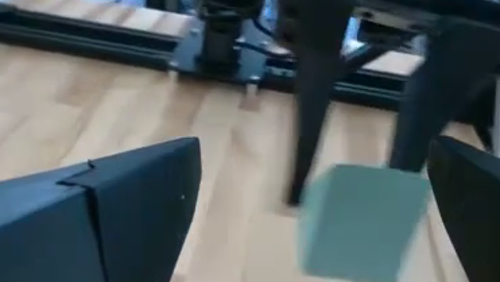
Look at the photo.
How far must the arm move sideways so the gripper is aligned with the block? Report lengths in millimetres. Return JSON. Count left as positive.
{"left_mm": -16}
How far does the arm still need to advance before the fingertips are even with the block? Report lengths in millimetres. Return JSON.
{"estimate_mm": 12}
